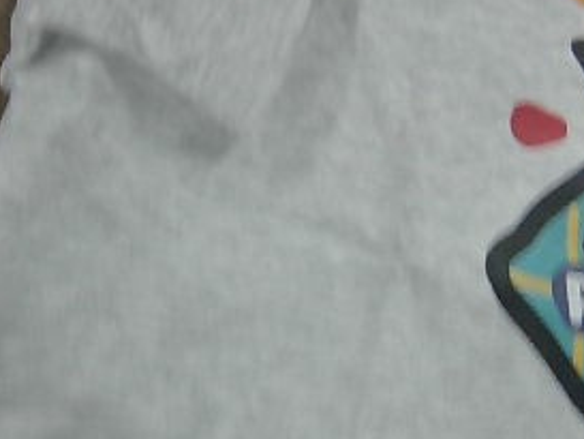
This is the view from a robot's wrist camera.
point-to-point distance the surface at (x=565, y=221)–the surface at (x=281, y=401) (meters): 0.124
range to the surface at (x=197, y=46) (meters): 0.300
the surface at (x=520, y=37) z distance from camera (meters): 0.361
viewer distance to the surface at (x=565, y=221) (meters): 0.351
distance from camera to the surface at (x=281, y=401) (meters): 0.298
